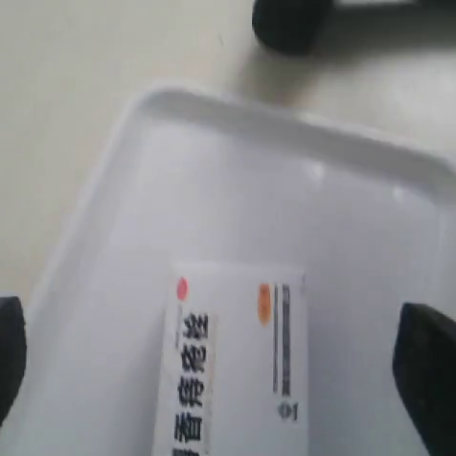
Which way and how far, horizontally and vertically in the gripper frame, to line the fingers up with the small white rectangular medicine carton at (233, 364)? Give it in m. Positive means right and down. +0.006, +0.038
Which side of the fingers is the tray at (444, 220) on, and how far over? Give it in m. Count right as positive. +0.112
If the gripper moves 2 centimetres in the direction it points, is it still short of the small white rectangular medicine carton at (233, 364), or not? yes
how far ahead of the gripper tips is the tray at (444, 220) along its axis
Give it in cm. 11.6
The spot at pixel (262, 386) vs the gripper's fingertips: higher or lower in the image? lower
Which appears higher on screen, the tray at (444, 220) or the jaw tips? the tray at (444, 220)
